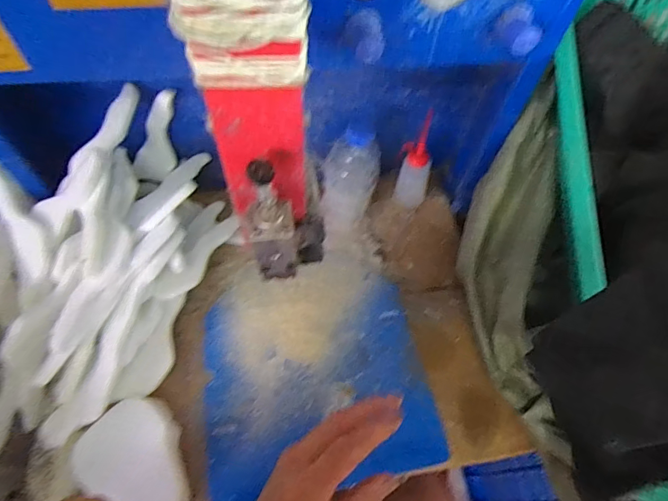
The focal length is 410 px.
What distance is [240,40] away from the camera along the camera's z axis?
202 mm

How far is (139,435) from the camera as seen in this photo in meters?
0.507

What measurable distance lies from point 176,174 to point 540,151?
0.544 m

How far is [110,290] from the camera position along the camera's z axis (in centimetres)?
51.5

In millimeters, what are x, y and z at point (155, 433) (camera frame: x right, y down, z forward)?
(-226, 231, 512)

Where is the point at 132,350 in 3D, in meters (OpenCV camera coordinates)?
(-0.266, 0.132, 0.534)

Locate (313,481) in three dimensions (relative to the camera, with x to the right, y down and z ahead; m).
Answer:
(-0.014, 0.160, 0.284)

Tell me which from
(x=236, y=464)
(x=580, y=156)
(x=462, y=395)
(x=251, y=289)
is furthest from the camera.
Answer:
(x=251, y=289)

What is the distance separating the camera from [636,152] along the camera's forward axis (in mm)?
532

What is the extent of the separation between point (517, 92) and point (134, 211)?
54.5 cm

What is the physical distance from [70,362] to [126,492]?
0.559 feet

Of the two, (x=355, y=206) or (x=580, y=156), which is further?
(x=355, y=206)

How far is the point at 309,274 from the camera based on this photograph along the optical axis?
63.9 centimetres

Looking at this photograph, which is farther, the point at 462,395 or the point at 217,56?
the point at 462,395

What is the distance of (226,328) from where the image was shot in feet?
1.948

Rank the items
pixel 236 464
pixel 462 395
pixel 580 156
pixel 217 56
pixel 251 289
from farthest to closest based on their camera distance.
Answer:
pixel 251 289 > pixel 462 395 > pixel 236 464 > pixel 580 156 > pixel 217 56

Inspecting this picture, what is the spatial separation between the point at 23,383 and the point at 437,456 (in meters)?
0.534

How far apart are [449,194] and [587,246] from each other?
36.8 centimetres

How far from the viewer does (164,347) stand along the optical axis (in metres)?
0.559

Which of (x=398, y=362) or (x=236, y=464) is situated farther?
(x=398, y=362)

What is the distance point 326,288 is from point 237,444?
0.802ft

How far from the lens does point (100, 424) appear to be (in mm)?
504

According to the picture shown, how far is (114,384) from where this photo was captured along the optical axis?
0.514 metres
